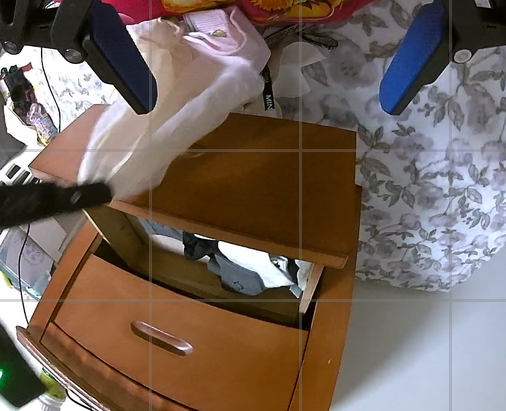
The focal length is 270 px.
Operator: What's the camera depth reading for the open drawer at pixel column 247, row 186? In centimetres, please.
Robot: 20.8 cm
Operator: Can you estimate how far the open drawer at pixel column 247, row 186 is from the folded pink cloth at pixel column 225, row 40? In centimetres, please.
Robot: 13.3 cm
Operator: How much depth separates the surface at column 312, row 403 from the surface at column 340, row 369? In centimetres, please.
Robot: 32.9 cm
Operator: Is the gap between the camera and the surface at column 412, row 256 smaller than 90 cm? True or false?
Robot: true
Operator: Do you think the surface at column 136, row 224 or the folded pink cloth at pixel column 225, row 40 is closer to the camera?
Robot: the folded pink cloth at pixel column 225, row 40
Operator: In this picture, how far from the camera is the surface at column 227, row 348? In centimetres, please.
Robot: 30.5 cm
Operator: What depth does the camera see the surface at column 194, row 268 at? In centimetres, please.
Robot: 49.0 cm
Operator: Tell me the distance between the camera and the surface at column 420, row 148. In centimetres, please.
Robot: 35.2 cm
